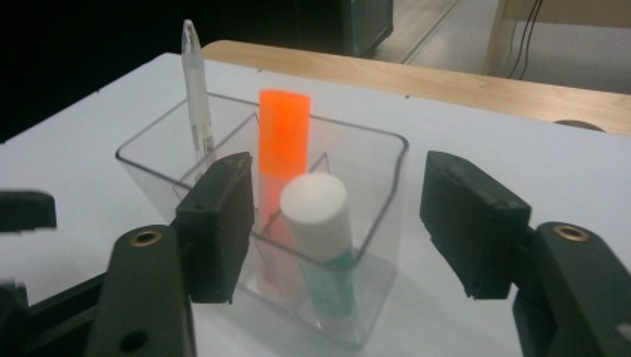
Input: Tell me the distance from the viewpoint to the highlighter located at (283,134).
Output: 0.150 m.
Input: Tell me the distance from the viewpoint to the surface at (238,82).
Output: 0.412 m.
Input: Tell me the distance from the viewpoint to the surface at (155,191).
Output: 0.156 m.
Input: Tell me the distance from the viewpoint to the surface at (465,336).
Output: 0.170 m.
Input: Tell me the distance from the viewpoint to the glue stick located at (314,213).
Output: 0.116 m.
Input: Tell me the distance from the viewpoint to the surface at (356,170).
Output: 0.163 m.
